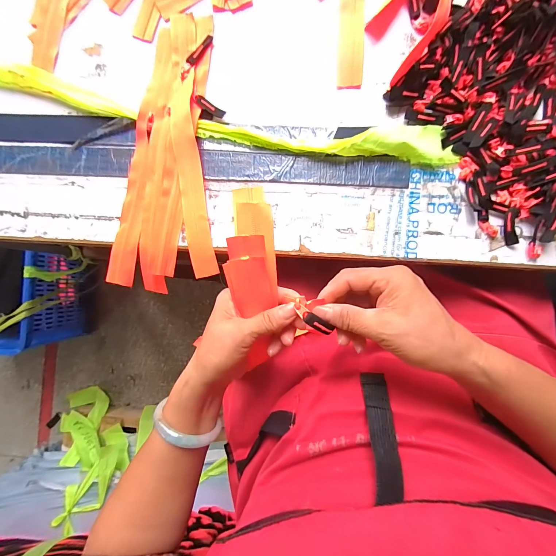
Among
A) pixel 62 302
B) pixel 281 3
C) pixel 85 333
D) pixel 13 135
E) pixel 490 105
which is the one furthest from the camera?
pixel 85 333

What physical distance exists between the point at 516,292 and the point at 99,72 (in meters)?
0.63

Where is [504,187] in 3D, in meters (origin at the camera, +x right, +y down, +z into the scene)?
(0.268, -0.107, 0.331)

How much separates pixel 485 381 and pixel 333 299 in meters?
0.13

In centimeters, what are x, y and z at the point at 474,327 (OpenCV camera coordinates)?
(25.3, 6.3, 36.0)

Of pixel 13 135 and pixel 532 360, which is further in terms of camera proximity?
pixel 13 135

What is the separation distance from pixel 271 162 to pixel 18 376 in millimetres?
1411

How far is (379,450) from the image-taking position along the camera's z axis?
0.759 feet

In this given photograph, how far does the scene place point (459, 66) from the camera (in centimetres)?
33.2

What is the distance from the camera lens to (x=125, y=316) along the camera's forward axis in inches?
44.74

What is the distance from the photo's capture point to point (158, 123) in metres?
0.36

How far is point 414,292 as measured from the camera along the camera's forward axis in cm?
22.2

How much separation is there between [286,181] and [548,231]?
30.8 centimetres

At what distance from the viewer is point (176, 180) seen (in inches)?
14.35

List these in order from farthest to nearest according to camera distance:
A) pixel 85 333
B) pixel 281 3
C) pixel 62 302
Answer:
pixel 85 333 > pixel 62 302 > pixel 281 3

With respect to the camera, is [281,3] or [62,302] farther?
[62,302]

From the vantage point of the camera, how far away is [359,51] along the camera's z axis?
1.146 feet

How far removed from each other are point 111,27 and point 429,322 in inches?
21.11

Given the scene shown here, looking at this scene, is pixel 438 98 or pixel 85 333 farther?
pixel 85 333

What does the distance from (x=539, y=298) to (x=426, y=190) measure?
0.21m

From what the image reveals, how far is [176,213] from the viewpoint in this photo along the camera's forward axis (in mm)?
366

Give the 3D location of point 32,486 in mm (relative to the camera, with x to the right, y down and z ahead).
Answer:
(-769, 652, 877)

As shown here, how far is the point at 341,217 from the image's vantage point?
35.4 centimetres
